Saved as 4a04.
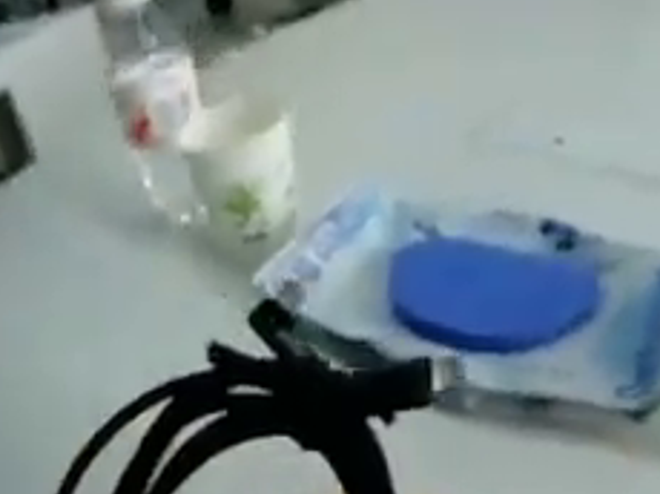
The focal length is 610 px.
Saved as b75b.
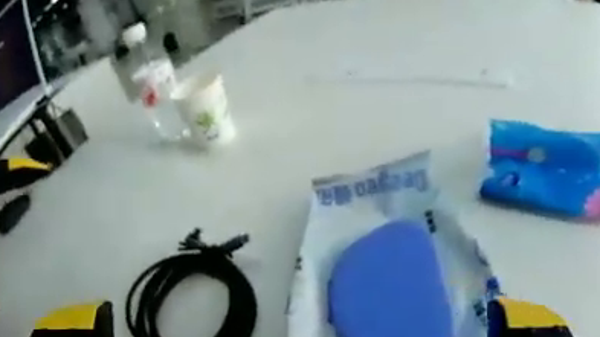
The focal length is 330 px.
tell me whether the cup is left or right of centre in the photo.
left
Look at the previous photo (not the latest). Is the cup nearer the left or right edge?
left
